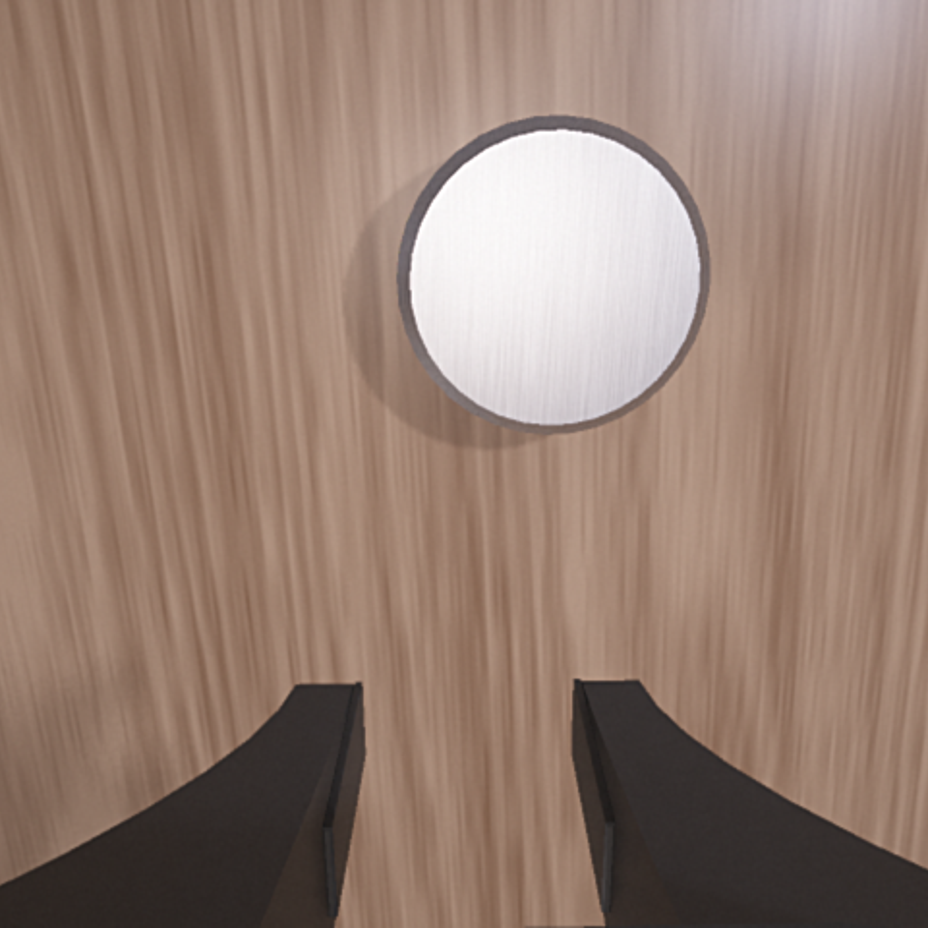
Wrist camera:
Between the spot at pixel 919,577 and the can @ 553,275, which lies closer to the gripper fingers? the can @ 553,275
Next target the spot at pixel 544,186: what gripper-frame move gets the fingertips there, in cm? 2 cm right, 6 cm up, 15 cm forward
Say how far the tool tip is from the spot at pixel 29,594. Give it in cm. about 24 cm
